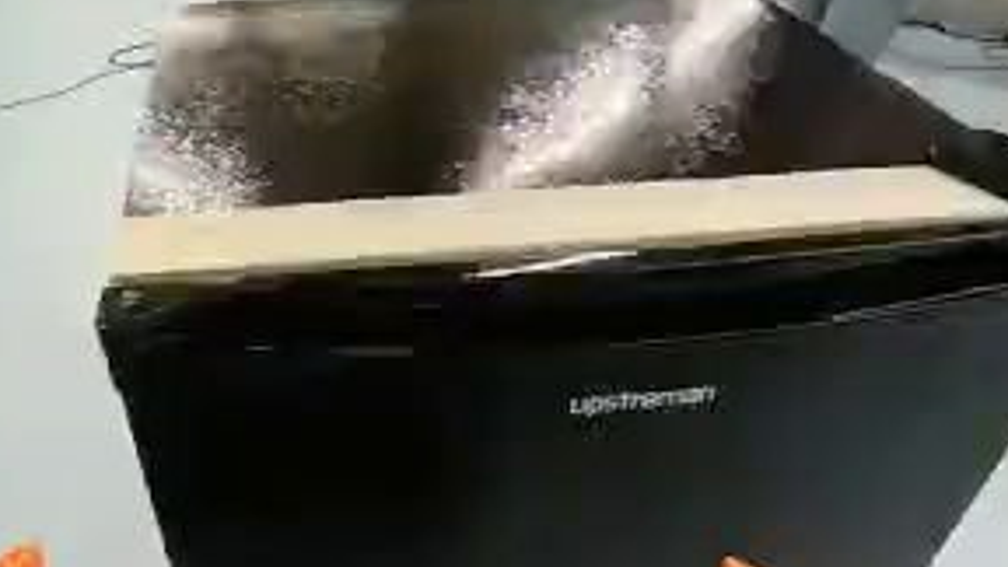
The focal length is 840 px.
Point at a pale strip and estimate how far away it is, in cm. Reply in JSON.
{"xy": [502, 225], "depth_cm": 38.7}
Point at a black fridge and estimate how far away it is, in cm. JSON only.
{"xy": [523, 306], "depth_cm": 36.5}
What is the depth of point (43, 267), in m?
1.830
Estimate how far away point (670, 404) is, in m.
0.398
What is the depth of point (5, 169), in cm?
218.6
